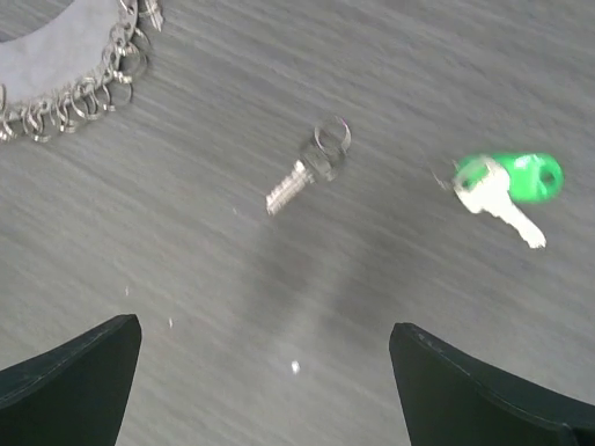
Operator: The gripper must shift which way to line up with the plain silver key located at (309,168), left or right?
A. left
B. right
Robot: B
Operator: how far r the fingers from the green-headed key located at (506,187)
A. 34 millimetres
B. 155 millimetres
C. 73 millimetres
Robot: B
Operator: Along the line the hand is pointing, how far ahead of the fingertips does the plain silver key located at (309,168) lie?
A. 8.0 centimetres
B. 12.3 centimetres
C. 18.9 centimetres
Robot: B
